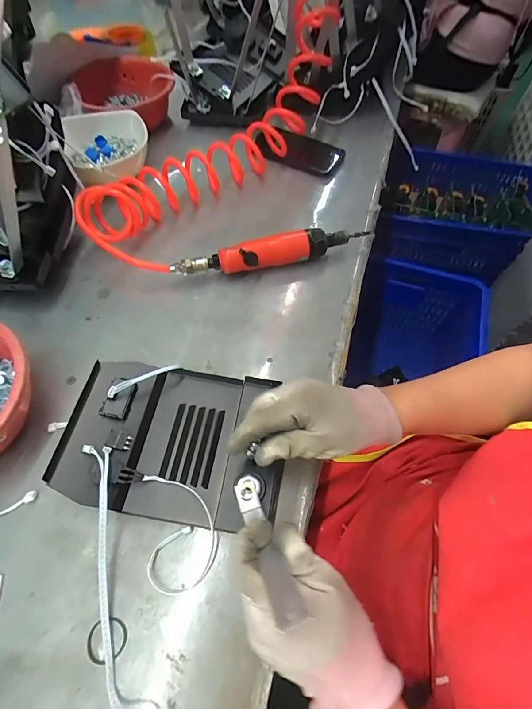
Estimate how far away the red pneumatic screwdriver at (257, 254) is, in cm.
46.3
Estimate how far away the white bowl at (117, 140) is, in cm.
57.2
